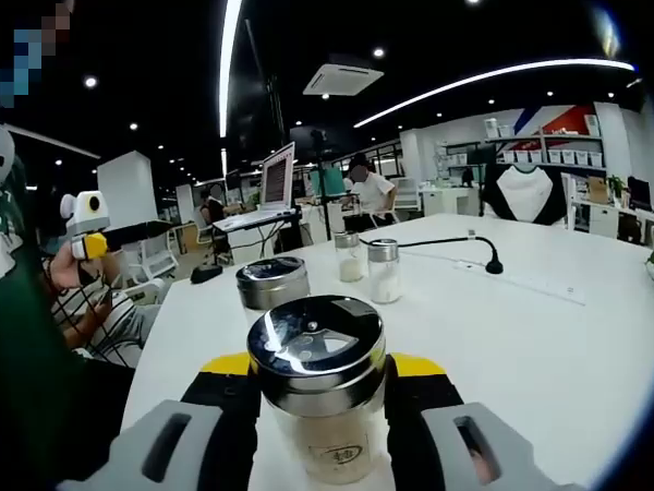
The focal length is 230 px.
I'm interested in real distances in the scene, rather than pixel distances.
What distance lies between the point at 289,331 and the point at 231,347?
0.222 metres

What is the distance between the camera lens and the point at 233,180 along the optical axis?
3.991 metres

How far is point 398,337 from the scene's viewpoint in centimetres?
23.9

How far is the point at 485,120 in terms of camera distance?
341.1 cm

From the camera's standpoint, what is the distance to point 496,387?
129 mm

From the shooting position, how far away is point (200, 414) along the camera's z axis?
0.046m

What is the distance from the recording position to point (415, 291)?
0.338 m

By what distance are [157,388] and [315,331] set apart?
0.787 feet

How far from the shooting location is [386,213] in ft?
8.013

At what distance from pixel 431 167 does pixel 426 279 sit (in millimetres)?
5985

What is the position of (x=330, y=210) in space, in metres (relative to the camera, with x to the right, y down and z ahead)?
(0.039, -0.356, 2.294)

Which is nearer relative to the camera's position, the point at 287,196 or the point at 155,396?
the point at 155,396

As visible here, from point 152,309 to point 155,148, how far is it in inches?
173.88

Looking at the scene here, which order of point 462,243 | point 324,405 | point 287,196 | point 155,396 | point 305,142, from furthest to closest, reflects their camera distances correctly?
1. point 305,142
2. point 287,196
3. point 462,243
4. point 155,396
5. point 324,405

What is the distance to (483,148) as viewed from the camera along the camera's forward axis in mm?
2756

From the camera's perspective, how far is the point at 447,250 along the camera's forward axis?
1.662ft

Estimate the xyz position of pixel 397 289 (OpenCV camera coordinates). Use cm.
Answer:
(10.2, 6.3, 31.7)

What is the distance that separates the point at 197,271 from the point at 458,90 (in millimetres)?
5204

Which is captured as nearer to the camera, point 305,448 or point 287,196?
point 305,448

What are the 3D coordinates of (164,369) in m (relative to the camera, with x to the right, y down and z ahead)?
(-0.203, 0.153, 0.202)

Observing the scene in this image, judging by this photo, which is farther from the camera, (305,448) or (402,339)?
(402,339)

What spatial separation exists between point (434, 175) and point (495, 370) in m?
6.138

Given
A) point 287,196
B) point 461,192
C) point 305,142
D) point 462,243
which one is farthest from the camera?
point 461,192
